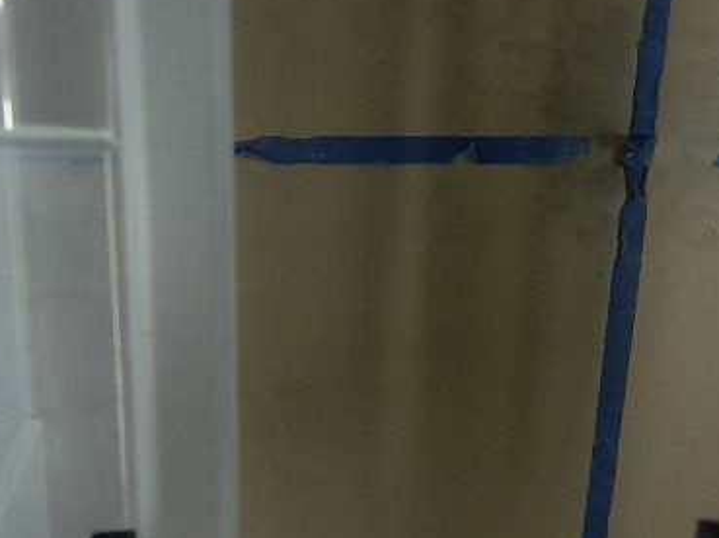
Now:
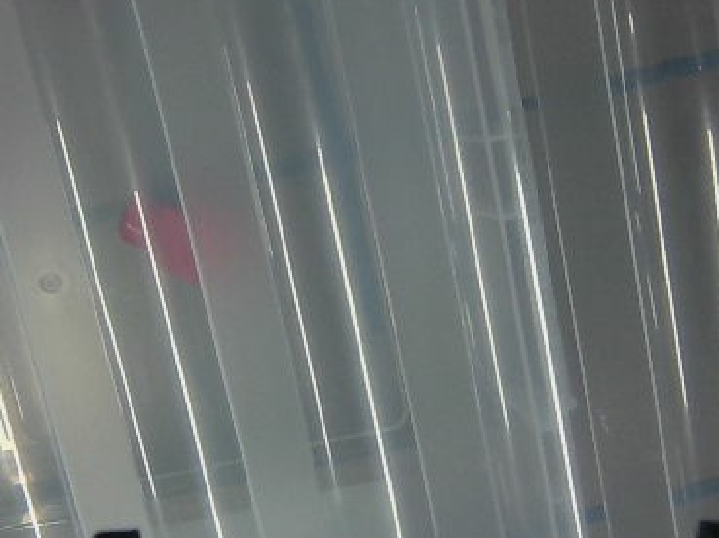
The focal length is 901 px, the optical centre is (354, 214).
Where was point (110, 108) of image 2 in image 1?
out of view
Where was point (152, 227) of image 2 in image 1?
out of view
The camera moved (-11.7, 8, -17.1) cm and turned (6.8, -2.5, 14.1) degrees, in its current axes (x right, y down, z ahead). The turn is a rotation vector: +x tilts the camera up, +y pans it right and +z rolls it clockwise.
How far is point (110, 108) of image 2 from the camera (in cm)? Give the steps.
In image 1: out of view, so can't triangulate
Depth by eye ~ 46.3 cm
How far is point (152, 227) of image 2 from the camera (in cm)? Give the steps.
In image 1: out of view, so can't triangulate
Depth by eye ~ 47.4 cm
